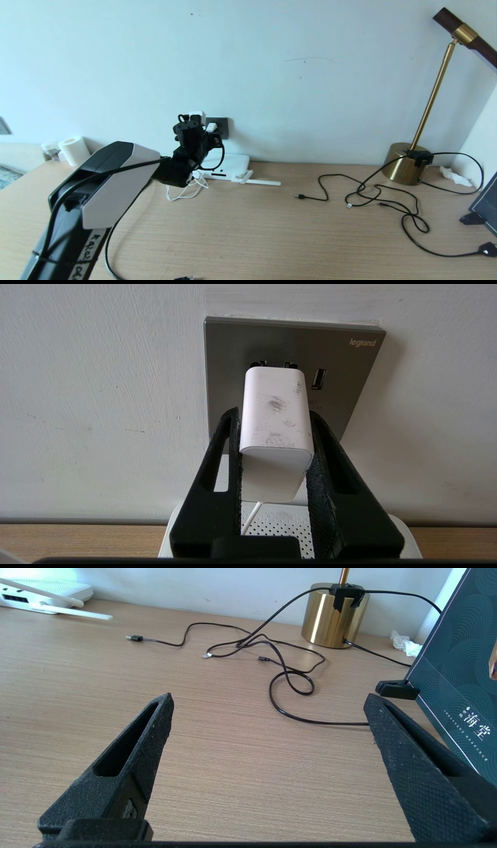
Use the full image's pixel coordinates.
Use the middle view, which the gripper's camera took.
Along the viewing direction, how far away is the spot at pixel <200, 502>?
Answer: Around 7.9 cm.
What's the z-distance of the white router at pixel <280, 525> from the camera?
Answer: It's roughly 21.5 cm from the lens.
Depth of the dark grey wall socket at pixel <232, 362> from the viewer?
Answer: I'd estimate 13.1 cm.
depth of the spot at pixel <448, 542>
Answer: 25.0 cm from the camera.
Compute the depth of the spot at pixel <441, 328> in camera coordinates.
Answer: The spot at pixel <441, 328> sits about 12.8 cm away.
